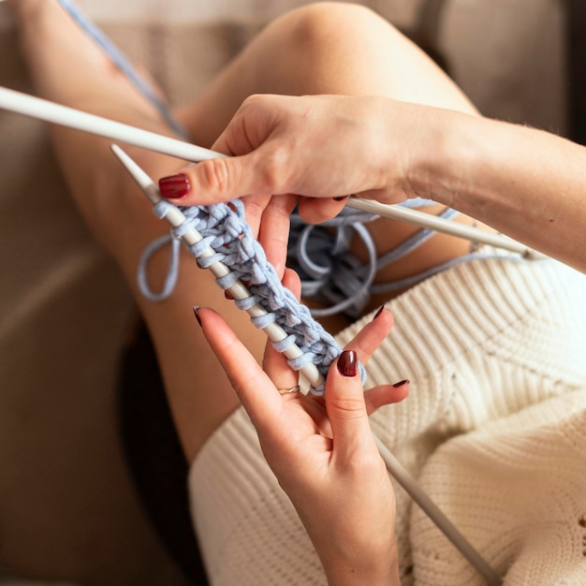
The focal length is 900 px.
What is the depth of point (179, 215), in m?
0.392
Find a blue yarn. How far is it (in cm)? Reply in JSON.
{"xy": [256, 276], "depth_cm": 41.1}
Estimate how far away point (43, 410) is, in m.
0.623
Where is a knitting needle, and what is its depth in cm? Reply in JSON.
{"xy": [216, 266], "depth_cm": 40.9}
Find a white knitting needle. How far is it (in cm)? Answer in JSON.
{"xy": [314, 373], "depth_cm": 43.7}
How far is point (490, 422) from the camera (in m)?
0.539
